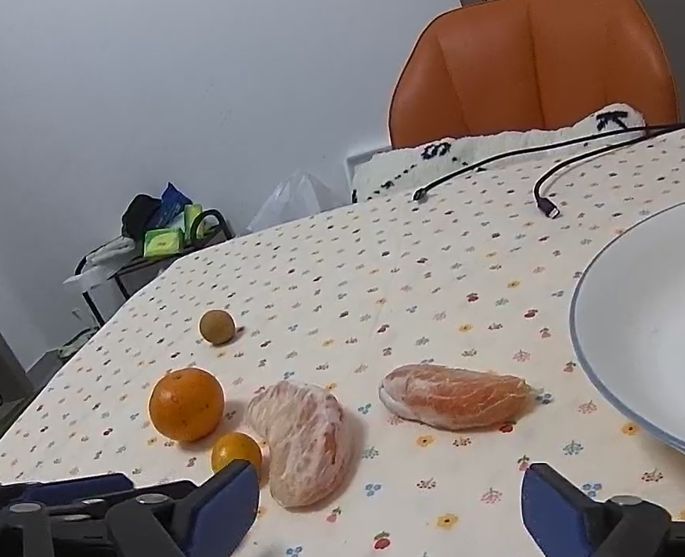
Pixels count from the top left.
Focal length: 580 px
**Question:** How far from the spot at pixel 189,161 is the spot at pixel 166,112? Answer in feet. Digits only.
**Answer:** 0.7

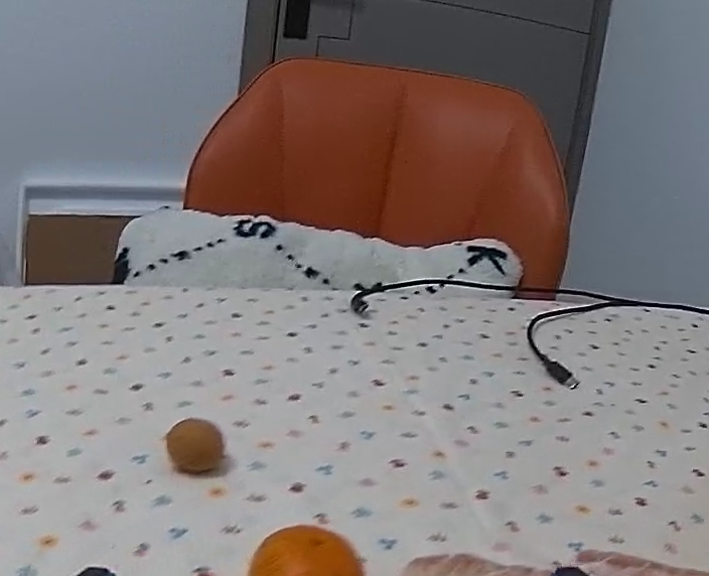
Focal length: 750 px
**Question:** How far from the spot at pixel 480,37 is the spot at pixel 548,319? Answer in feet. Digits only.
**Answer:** 4.4

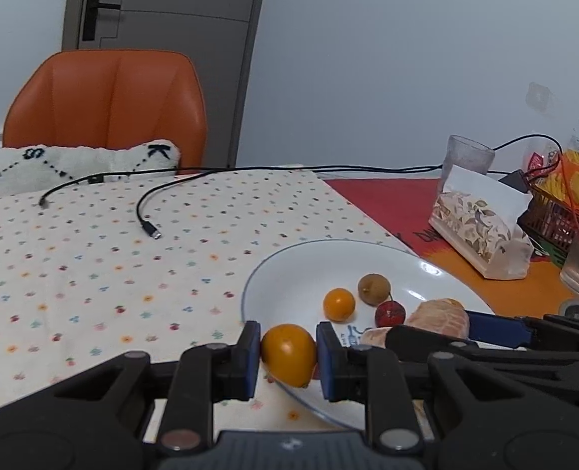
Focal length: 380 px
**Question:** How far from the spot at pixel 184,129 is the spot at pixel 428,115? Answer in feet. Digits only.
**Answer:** 2.1

